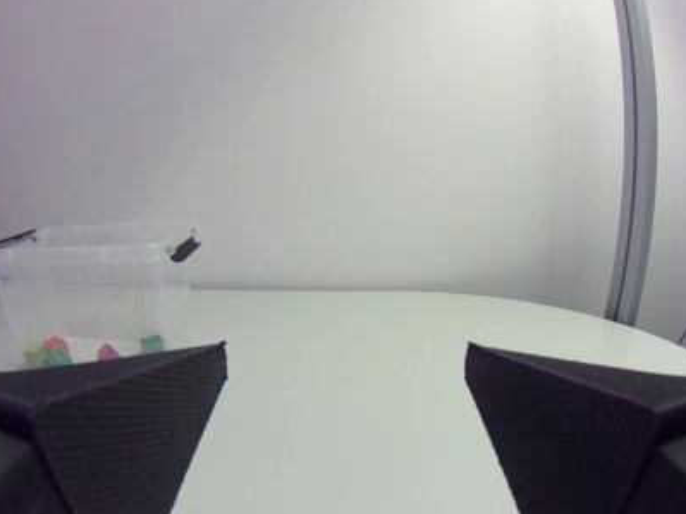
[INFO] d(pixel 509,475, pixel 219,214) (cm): 77.6
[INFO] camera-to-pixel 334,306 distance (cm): 70.5
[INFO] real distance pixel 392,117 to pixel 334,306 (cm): 38.8
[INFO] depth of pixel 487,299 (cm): 73.6
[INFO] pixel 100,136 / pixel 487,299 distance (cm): 90.1
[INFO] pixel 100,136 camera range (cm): 72.5
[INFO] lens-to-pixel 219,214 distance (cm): 78.0
